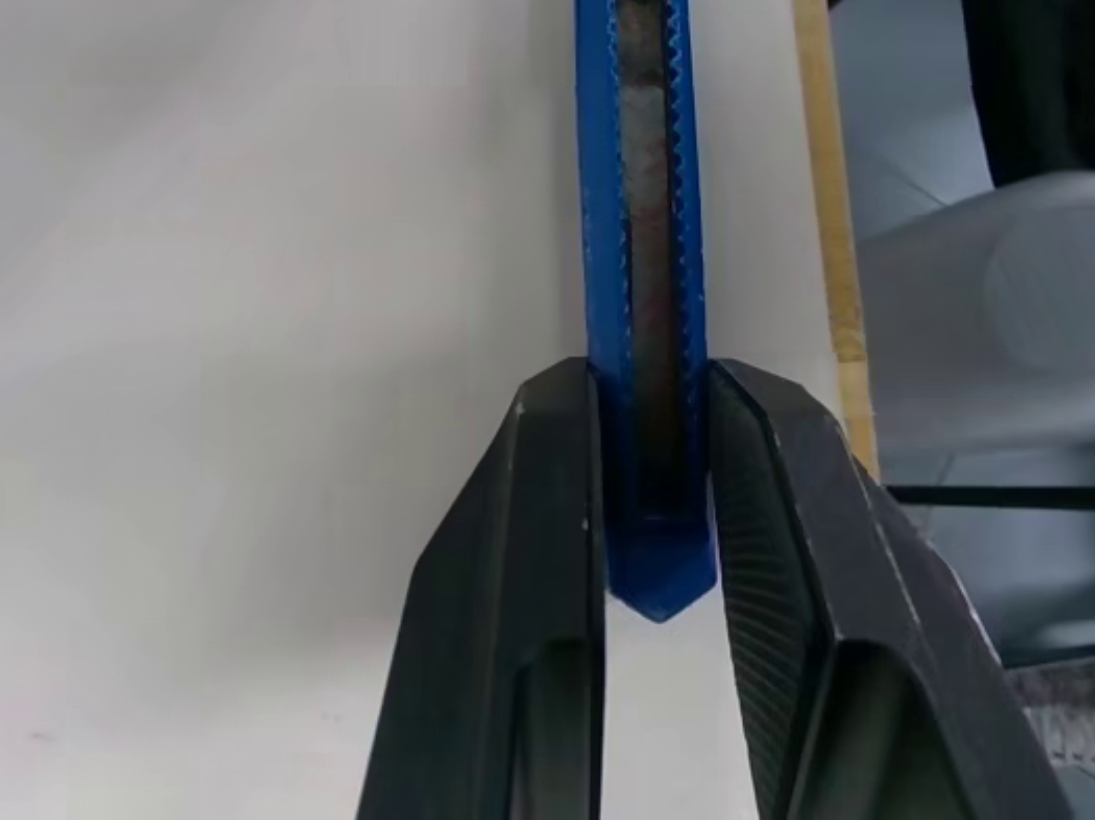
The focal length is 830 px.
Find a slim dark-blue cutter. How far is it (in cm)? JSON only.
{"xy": [630, 130], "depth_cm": 9.7}
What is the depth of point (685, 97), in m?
0.10
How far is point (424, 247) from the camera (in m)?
0.10
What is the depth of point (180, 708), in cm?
9.2
